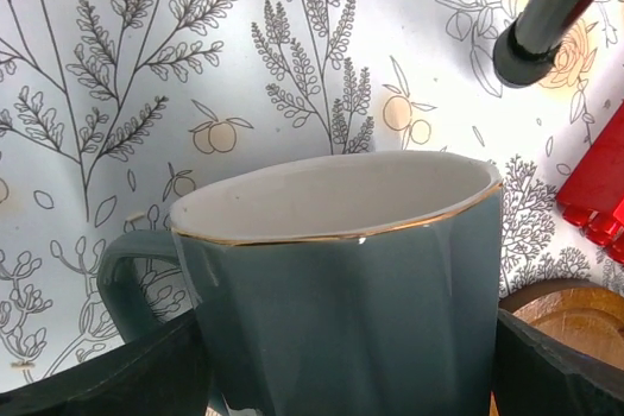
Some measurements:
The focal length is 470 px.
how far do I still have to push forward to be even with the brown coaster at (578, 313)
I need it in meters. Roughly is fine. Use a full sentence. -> Along the tool axis, the brown coaster at (578, 313) sits beyond the tool tip by 0.03 meters.
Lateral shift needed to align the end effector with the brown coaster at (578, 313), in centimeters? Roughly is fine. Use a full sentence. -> I need to move sideways to line up with the brown coaster at (578, 313), and the move is 10 centimeters to the right.
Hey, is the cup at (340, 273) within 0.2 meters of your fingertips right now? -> Yes
